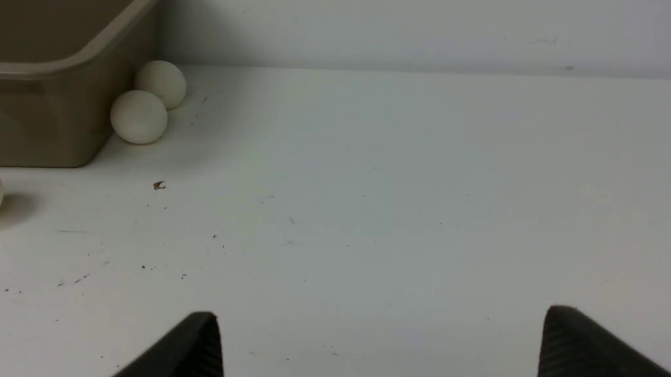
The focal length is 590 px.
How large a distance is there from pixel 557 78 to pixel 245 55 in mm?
312

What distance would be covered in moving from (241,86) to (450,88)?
201 mm

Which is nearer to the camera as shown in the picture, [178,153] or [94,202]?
[94,202]

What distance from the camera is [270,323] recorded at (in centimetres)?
32.1

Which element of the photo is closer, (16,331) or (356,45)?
(16,331)

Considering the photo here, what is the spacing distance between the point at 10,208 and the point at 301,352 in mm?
243

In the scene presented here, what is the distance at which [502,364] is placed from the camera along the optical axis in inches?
11.60

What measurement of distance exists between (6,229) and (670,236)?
1.426ft

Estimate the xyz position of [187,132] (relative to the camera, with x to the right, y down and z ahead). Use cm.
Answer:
(-12.3, -4.7, 50.0)

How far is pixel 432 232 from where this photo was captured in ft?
1.26

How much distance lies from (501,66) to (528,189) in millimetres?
198

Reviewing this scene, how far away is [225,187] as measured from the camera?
432 millimetres

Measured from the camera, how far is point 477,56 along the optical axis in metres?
0.58

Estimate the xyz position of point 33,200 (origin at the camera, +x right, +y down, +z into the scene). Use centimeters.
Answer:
(-20.9, 0.9, 42.3)

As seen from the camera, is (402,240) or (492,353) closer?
(492,353)

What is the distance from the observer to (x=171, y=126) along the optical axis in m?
0.51

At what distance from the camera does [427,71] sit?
595mm

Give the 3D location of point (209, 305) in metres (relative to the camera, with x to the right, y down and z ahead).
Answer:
(-0.070, 0.066, 0.333)

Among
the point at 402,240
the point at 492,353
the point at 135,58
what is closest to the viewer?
the point at 492,353

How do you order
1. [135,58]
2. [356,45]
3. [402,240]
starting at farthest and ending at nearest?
[356,45] > [135,58] > [402,240]

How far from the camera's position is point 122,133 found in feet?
1.54

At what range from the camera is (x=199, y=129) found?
50.4cm

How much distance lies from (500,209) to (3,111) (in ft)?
1.12
